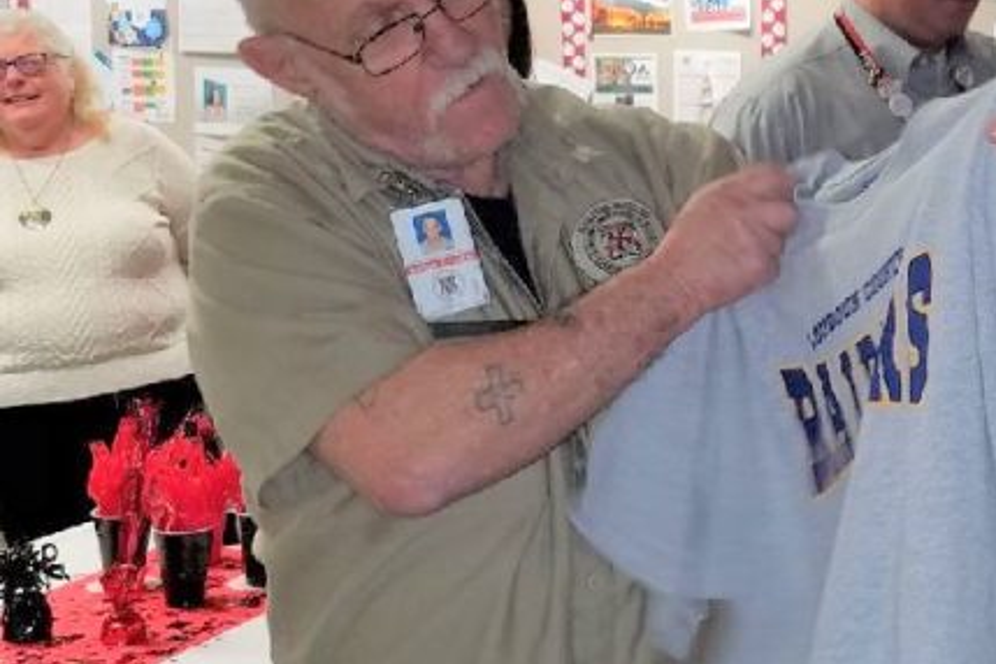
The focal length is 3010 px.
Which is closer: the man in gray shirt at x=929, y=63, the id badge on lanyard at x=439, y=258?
id badge on lanyard

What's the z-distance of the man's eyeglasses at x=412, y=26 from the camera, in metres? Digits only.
2.183

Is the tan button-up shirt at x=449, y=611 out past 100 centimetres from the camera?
yes

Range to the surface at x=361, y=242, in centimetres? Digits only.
219.1

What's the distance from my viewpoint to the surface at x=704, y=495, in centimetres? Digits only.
220.6

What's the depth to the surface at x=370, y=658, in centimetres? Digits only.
221.3

